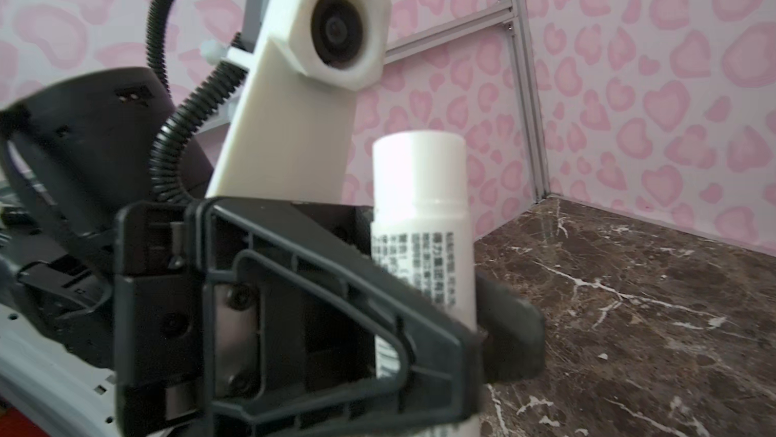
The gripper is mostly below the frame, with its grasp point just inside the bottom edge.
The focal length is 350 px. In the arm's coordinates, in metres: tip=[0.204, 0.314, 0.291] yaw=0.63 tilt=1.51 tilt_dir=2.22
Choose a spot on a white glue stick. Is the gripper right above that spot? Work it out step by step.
White glue stick: at (421, 227)
Spot straight below the gripper: (423, 434)
Error right in the image ~ 0.016 m
Error up in the image ~ 0.010 m
Image right, in the arm's axes = (cos(yaw), sin(yaw)) = (cos(0.63), sin(0.63)) = (0.808, 0.589)
Image up, in the arm's axes = (-sin(yaw), cos(yaw)) = (-0.589, 0.808)
Move = error right * image right + error up * image up = 0.016 * (0.808, 0.589) + 0.010 * (-0.589, 0.808) = (0.007, 0.018) m
Goal = tip + move = (0.204, 0.314) + (0.007, 0.018) = (0.211, 0.332) m
Distance to move = sqrt(0.007**2 + 0.018**2) = 0.019 m
Lined up (within 0.02 m)? 0.019 < 0.02, so yes
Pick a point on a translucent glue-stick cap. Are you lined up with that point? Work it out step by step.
Translucent glue-stick cap: at (417, 159)
Spot straight below the gripper: (423, 434)
Error right in the image ~ 0.019 m
Error up in the image ~ 0.019 m
Image right, in the arm's axes = (cos(yaw), sin(yaw)) = (cos(0.63), sin(0.63)) = (0.808, 0.589)
Image up, in the arm's axes = (-sin(yaw), cos(yaw)) = (-0.589, 0.808)
Move = error right * image right + error up * image up = 0.019 * (0.808, 0.589) + 0.019 * (-0.589, 0.808) = (0.004, 0.027) m
Goal = tip + move = (0.204, 0.314) + (0.004, 0.027) = (0.208, 0.341) m
Distance to move = sqrt(0.004**2 + 0.027**2) = 0.027 m
Lined up (within 0.02 m)? 0.027 >= 0.02, so no
